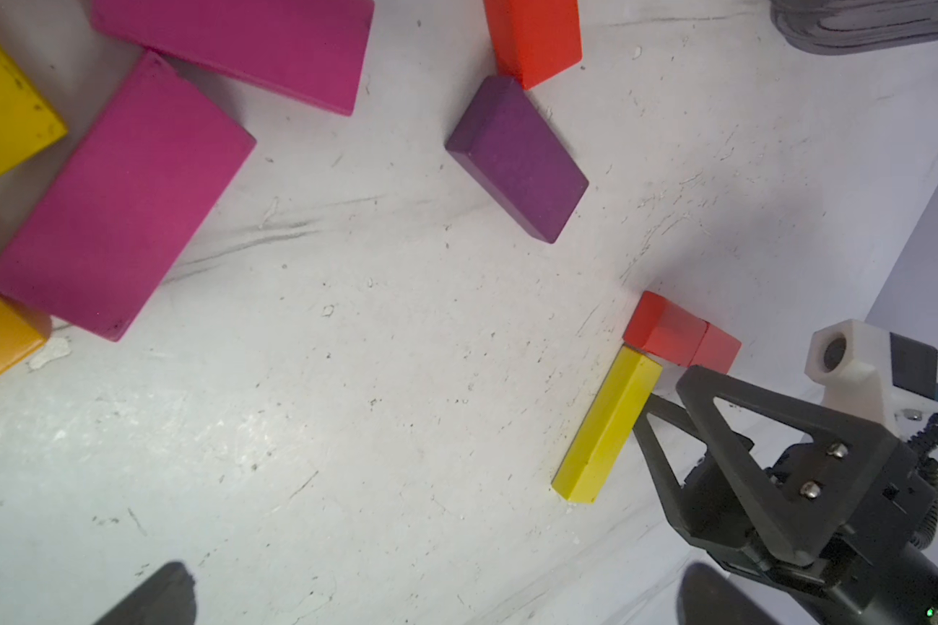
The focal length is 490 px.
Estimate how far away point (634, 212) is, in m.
0.24
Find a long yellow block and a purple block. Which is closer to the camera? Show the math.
Long yellow block: pixel (633, 373), depth ≈ 27.2 cm
Purple block: pixel (503, 142), depth ≈ 16.7 cm
Depths: 16.7 < 27.2
Answer: purple block
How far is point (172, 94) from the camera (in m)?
0.11
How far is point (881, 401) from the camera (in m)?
0.26
